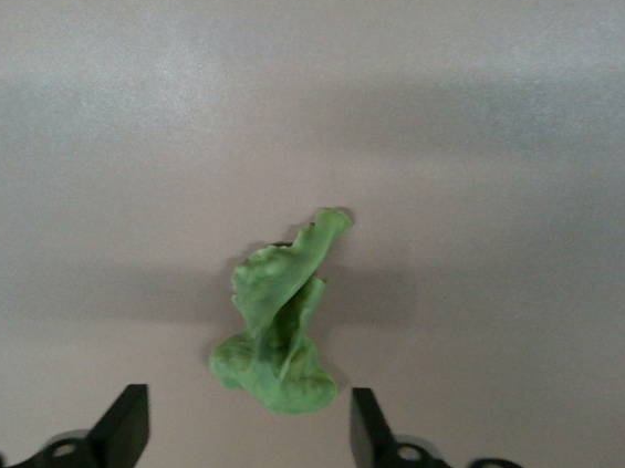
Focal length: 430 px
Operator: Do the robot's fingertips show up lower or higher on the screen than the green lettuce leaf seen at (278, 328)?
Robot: Lower
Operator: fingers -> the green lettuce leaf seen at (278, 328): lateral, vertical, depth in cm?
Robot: Right 1.1 cm, up 1.8 cm, forward 6.2 cm
